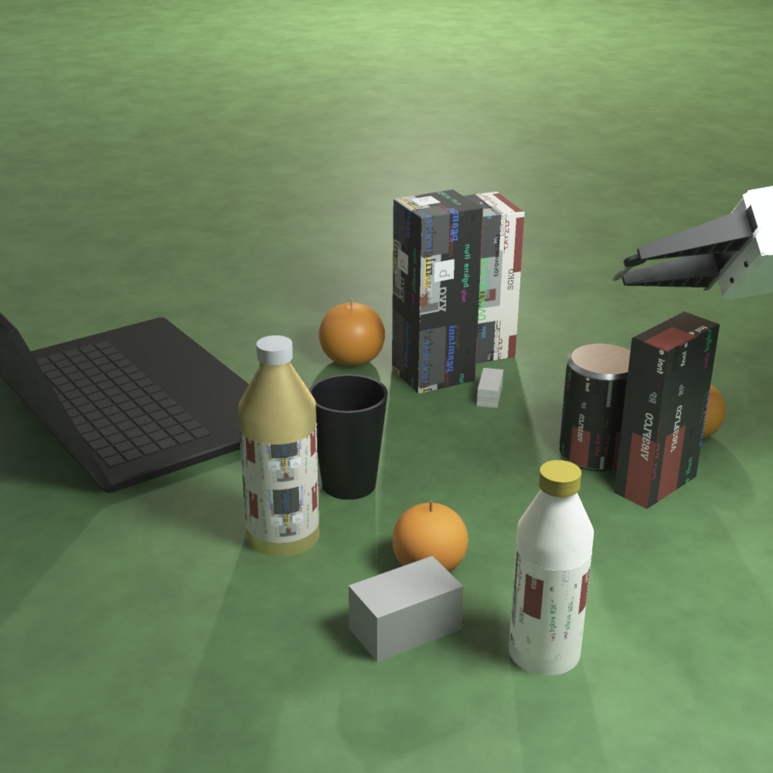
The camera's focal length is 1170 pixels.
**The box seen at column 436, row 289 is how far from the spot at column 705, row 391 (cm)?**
~31.0 cm

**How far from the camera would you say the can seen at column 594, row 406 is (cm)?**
~113.9 cm

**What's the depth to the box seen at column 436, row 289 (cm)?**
~126.3 cm

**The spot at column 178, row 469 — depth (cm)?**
~117.1 cm

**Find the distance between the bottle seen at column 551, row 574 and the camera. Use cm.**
~87.0 cm

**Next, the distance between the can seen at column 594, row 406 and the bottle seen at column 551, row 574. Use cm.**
~30.5 cm

